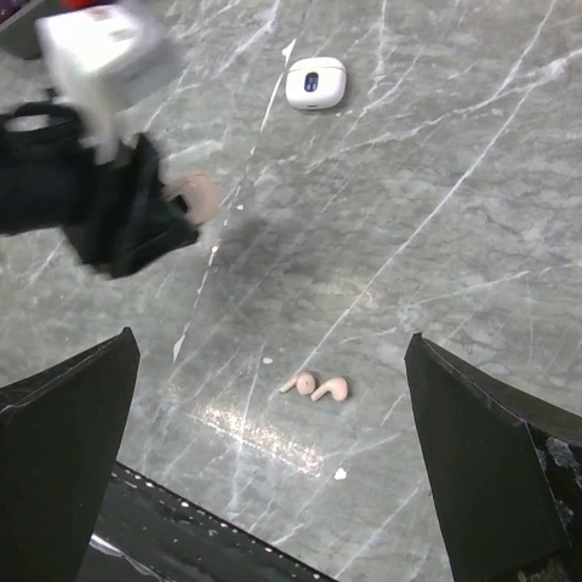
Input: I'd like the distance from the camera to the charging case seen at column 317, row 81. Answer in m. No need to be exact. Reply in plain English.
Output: Measured from the camera, the charging case seen at column 317, row 81 is 0.41 m away.
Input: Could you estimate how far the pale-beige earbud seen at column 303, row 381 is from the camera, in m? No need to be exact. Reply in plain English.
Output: The pale-beige earbud seen at column 303, row 381 is at a depth of 0.38 m.
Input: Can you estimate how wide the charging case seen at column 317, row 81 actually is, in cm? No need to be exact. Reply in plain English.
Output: Width-wise, the charging case seen at column 317, row 81 comes in at 5 cm.
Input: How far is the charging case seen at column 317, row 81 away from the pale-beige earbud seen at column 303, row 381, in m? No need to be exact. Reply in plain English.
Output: The distance of the charging case seen at column 317, row 81 from the pale-beige earbud seen at column 303, row 381 is about 0.26 m.
